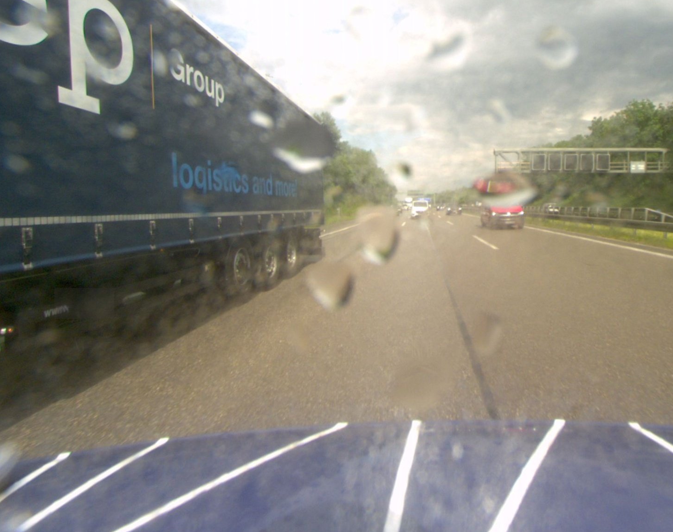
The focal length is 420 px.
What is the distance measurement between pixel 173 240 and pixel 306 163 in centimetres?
601

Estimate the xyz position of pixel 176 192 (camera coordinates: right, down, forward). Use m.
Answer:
(-1.77, -0.86, 5.17)

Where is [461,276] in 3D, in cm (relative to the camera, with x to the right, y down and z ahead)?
(284, 26, 933)

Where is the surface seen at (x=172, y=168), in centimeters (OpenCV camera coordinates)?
(-181, -113, 514)

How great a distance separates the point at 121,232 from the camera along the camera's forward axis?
4341 mm

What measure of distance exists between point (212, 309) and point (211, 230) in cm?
216

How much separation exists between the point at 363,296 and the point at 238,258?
91.0 inches

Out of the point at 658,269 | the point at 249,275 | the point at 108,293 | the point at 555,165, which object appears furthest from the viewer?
the point at 555,165

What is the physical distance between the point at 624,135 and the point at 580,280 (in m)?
67.1

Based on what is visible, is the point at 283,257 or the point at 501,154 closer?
the point at 283,257

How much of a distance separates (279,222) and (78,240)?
15.6ft

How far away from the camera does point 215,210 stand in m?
6.10

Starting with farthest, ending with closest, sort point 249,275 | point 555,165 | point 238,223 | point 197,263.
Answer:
point 555,165 > point 249,275 > point 238,223 > point 197,263

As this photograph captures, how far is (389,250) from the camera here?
49.4 ft

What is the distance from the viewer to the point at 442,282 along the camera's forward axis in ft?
28.8

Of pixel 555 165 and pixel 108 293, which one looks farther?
pixel 555 165

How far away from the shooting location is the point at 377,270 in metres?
10.7

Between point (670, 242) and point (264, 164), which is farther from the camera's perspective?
point (670, 242)

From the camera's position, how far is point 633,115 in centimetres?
5810

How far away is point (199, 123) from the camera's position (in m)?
5.68

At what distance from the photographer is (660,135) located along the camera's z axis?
65285 mm

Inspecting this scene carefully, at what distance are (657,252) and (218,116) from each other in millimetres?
12140

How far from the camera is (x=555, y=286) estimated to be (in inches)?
302
